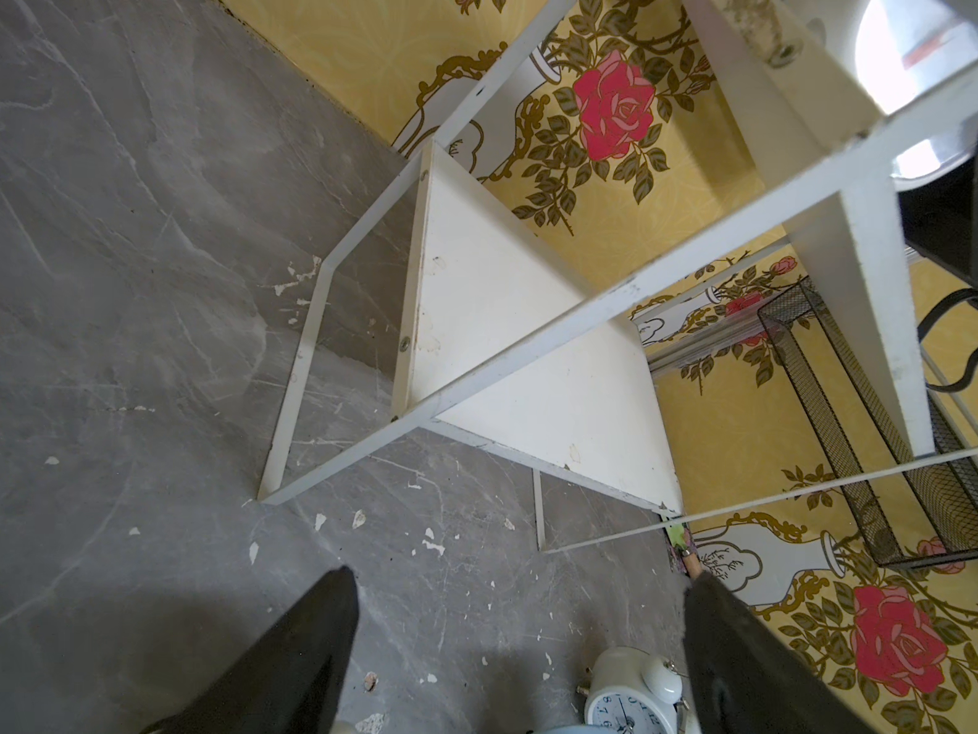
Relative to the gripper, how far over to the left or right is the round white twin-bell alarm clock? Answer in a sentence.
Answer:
Relative to the jaws, the side-to-side position of the round white twin-bell alarm clock is 108 millimetres right.
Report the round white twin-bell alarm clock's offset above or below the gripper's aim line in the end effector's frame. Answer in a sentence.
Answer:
Seen from the wrist camera, the round white twin-bell alarm clock sits off the gripper axis vertically, at 325 millimetres down.
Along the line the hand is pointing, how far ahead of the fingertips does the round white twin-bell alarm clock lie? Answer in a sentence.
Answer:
The round white twin-bell alarm clock lies ahead of the gripper tips, along the gripper axis, by 137 millimetres.
